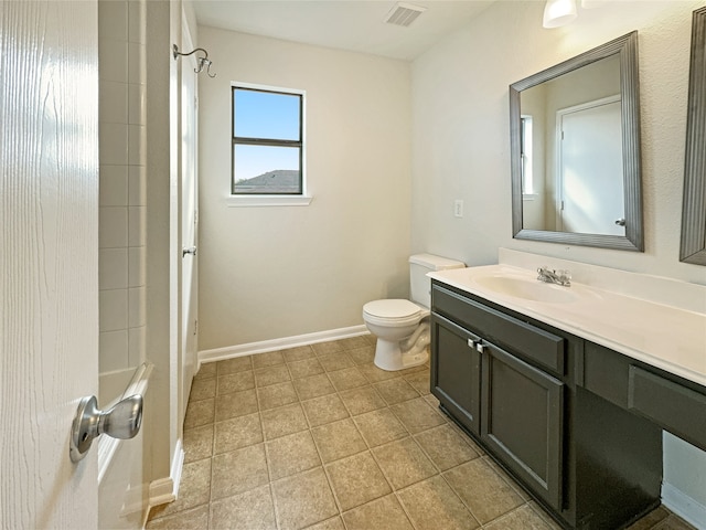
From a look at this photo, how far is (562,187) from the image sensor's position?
1796 millimetres

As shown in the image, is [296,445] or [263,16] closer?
[296,445]

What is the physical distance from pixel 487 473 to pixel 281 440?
101 cm

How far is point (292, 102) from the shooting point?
2.84 m

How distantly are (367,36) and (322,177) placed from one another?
42.8 inches

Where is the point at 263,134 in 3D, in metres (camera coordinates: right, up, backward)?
(-0.73, 1.06, -2.80)

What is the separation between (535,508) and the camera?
4.56ft

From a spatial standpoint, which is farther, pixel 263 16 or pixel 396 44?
pixel 396 44

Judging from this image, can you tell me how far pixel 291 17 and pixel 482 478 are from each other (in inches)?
115

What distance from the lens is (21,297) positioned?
13.1 inches

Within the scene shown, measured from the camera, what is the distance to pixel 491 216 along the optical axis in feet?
7.43

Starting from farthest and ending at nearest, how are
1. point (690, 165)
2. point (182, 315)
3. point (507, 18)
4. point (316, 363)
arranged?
point (316, 363), point (507, 18), point (182, 315), point (690, 165)

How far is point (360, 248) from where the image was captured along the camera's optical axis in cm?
308

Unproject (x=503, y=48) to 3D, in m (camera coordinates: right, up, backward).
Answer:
(0.92, 1.32, -2.10)

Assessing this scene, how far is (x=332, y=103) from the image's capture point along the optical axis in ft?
9.33

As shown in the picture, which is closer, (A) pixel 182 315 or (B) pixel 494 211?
(A) pixel 182 315

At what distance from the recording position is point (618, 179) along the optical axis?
1529mm

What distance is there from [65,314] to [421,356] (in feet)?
8.07

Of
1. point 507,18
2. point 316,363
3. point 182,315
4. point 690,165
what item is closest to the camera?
point 690,165

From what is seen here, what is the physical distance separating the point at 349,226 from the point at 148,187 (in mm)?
1876

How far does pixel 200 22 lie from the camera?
7.81ft

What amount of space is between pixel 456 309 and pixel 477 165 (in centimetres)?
115

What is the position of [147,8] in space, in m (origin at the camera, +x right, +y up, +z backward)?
(-0.75, 0.94, -1.26)
